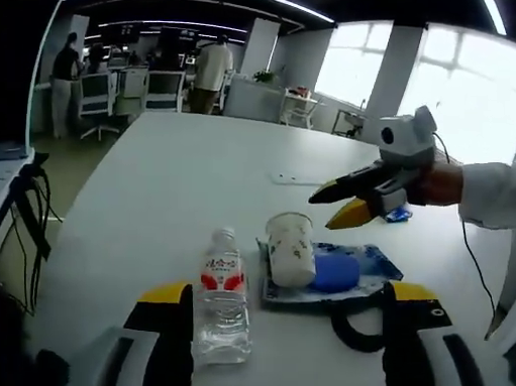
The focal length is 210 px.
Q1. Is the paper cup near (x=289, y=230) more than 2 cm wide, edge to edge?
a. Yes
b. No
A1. a. Yes

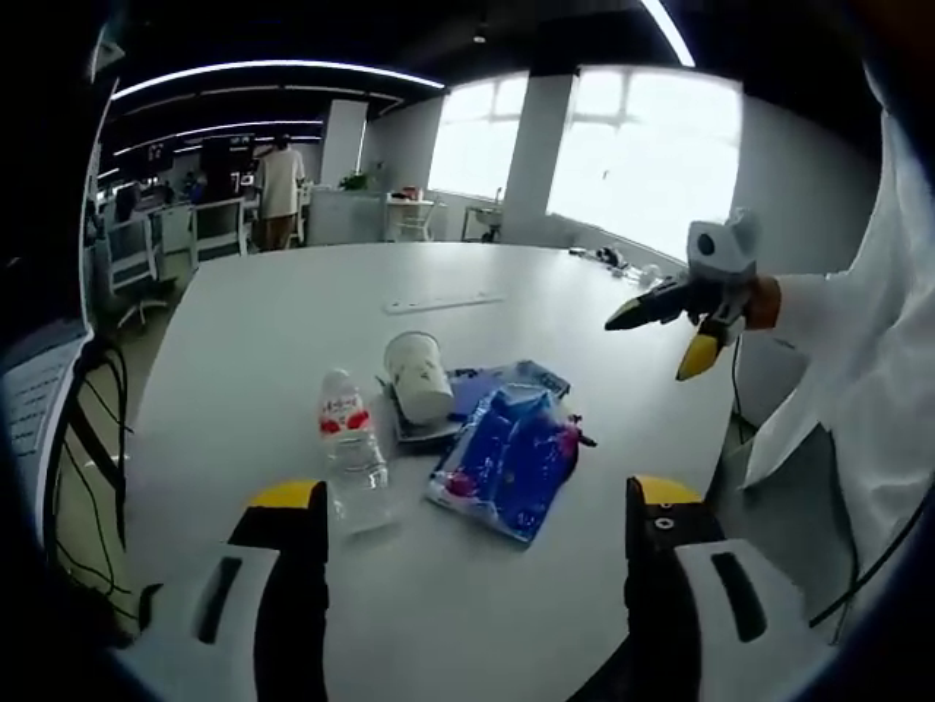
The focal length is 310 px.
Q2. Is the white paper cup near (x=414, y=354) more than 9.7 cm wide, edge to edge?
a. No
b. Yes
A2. a. No

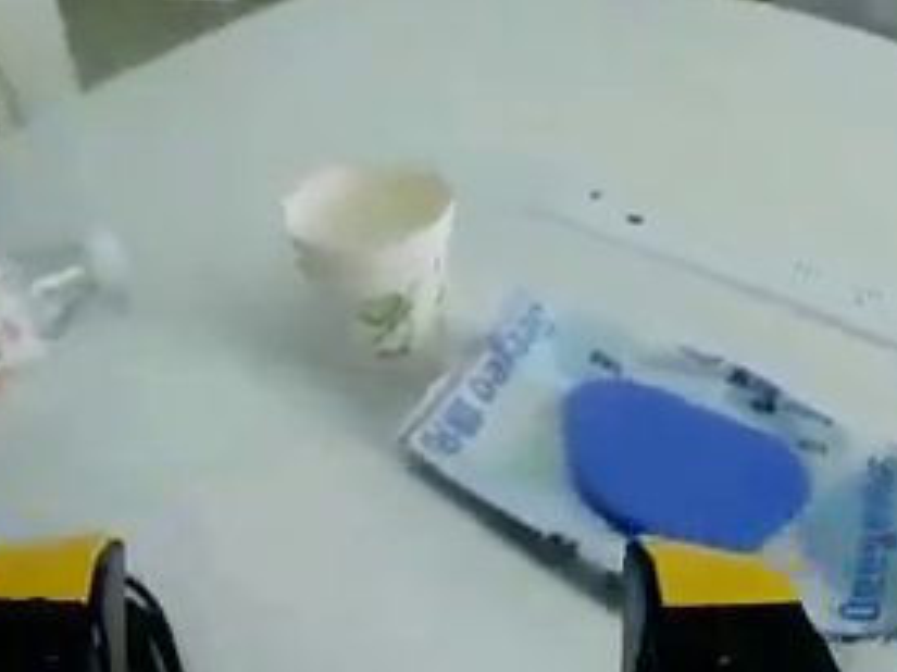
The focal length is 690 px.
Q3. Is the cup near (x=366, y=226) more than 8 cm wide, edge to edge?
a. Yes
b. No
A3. b. No

